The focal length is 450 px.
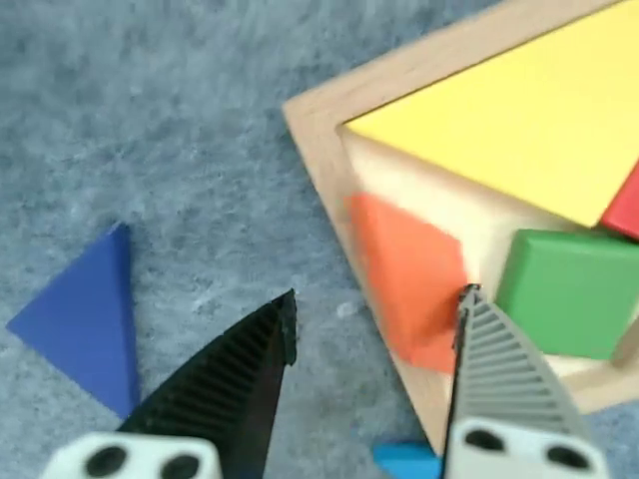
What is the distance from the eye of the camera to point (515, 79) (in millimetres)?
98

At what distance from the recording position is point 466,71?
0.322 ft

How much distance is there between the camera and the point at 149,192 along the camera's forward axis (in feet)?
0.392

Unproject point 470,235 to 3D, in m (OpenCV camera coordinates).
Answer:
(0.040, -0.001, 0.119)

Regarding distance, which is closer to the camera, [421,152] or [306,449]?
[421,152]

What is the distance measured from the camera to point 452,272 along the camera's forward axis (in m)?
0.118

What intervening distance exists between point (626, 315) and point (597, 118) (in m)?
0.054

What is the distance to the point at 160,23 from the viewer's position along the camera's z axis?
10.5 centimetres

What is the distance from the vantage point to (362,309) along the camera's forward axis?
0.131 meters

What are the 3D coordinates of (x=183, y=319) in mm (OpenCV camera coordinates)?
(-40, 24, 134)

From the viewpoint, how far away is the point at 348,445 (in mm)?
150

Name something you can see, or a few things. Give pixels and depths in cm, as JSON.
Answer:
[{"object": "blue triangle", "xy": [85, 319], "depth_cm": 12.5}]

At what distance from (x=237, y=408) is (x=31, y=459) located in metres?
0.119

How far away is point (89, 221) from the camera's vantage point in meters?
0.123

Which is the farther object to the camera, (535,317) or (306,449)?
(306,449)

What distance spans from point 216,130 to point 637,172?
0.100 meters

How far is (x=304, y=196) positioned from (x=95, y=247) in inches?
2.19
